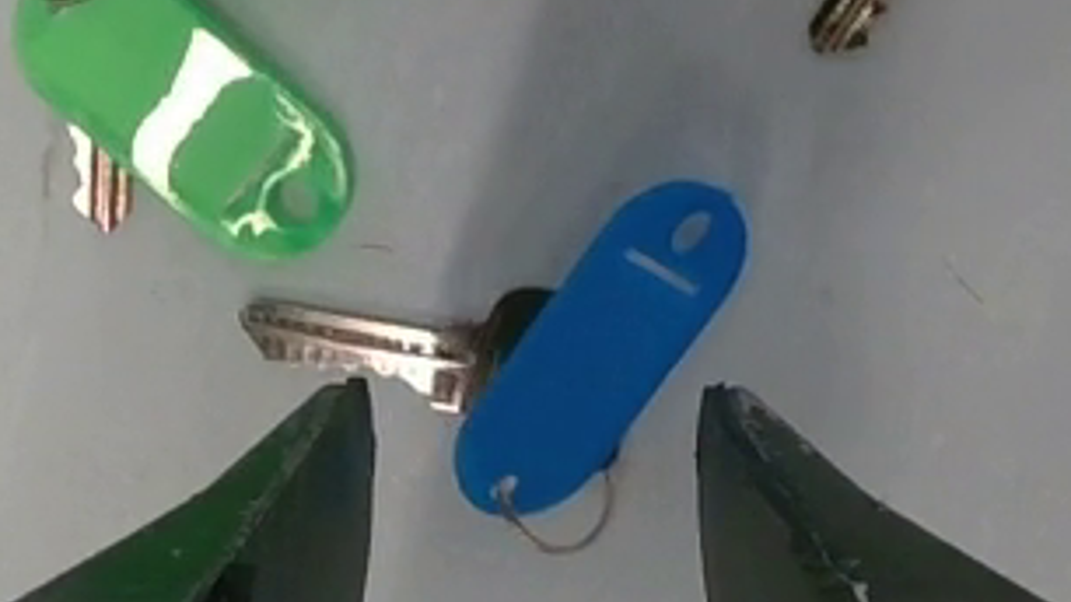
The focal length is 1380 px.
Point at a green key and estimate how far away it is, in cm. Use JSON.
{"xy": [166, 92], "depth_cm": 17.3}
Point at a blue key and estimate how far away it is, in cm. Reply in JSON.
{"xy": [642, 295], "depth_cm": 16.5}
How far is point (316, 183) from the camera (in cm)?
17.6
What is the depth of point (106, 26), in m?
0.172
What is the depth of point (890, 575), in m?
0.093
